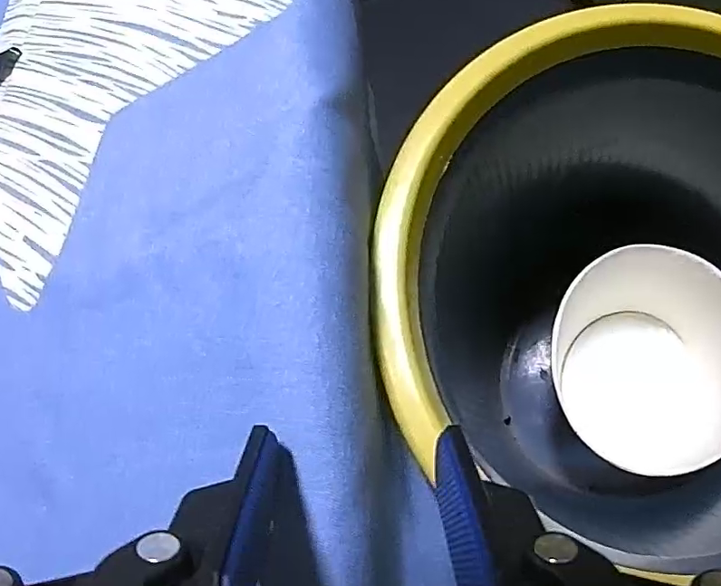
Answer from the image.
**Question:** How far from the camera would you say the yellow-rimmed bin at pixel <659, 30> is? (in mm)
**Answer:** 196

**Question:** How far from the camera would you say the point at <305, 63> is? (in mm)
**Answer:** 176

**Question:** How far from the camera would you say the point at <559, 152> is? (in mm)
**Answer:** 241

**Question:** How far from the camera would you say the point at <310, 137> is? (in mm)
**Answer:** 166

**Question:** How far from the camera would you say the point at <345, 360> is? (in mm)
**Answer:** 149

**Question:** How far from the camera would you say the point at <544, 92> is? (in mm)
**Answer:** 222

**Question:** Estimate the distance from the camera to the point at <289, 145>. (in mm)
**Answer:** 166

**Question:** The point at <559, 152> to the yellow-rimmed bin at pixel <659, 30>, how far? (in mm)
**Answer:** 76

